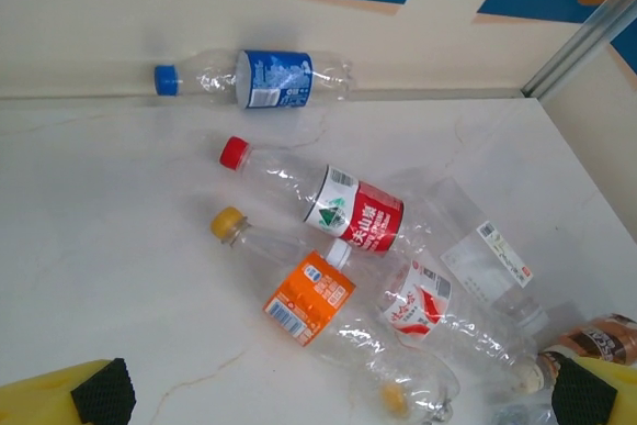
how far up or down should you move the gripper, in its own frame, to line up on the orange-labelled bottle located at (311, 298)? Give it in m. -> Down: 0.135 m
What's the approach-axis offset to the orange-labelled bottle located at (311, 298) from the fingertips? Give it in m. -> 0.217 m
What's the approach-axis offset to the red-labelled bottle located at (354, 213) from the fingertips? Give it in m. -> 0.323 m
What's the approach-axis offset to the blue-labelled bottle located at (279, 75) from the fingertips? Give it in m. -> 0.435 m
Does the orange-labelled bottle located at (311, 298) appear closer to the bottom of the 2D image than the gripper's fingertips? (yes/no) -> No
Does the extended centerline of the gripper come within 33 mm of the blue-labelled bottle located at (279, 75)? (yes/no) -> No
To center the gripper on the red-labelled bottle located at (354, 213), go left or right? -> Right
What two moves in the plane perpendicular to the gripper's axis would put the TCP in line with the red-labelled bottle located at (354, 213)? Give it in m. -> Right: 0.018 m, then down: 0.109 m
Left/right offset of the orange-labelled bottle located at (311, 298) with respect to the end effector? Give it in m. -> Left: 0.020 m
